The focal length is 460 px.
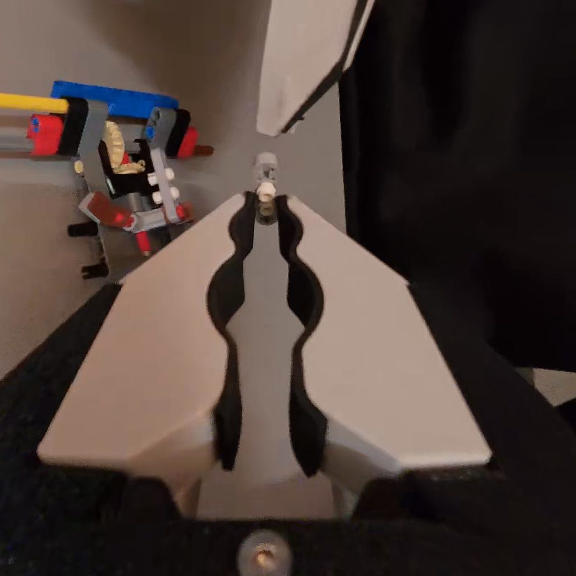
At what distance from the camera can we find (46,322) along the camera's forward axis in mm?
170

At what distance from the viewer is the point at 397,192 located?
315mm

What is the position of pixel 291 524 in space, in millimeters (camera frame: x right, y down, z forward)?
(0, 27, 56)

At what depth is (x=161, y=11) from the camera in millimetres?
205

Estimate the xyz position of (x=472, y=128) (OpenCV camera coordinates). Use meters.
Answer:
(0.117, -0.103, 0.286)

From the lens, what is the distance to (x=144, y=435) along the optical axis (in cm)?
6.8

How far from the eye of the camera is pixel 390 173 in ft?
1.03

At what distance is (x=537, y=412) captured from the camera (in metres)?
0.07

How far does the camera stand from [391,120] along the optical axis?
31.2cm

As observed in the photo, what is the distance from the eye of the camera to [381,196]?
0.32 metres

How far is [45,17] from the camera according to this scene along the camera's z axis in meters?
0.17

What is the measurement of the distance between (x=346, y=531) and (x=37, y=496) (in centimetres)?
4.0

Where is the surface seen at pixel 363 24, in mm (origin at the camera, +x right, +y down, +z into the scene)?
(21, -72, 119)
